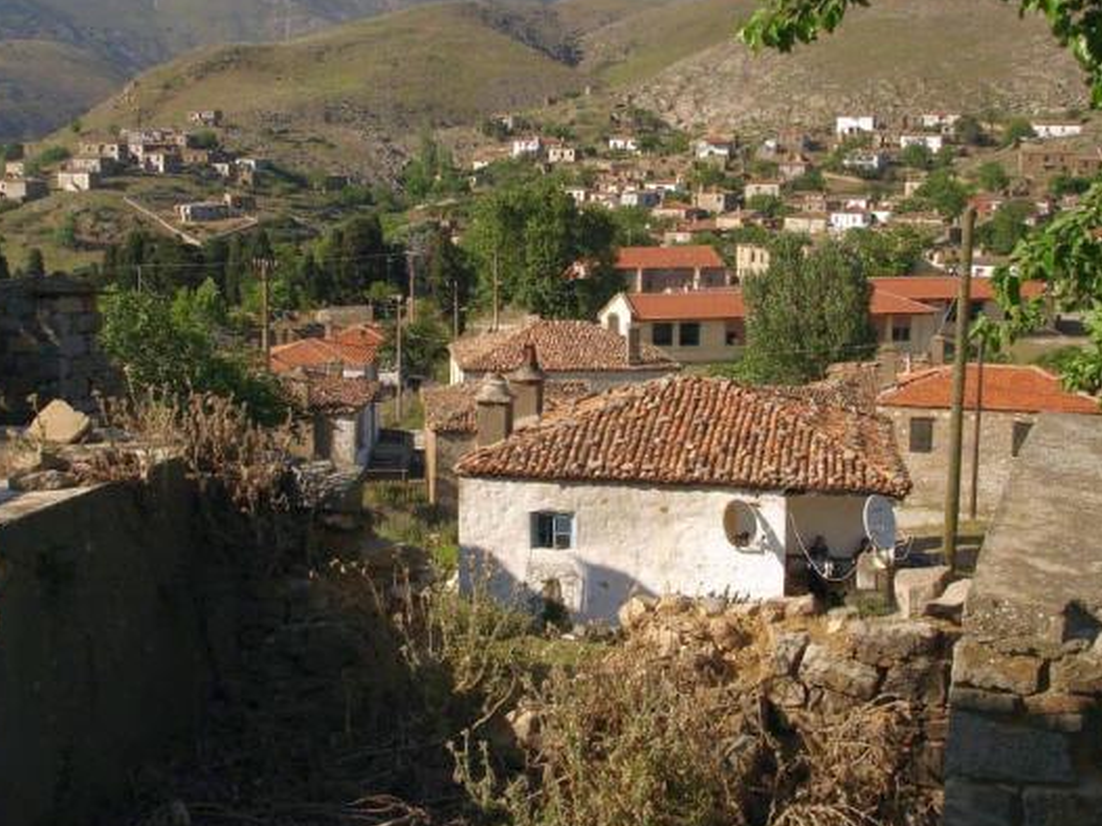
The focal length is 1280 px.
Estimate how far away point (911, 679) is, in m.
6.242
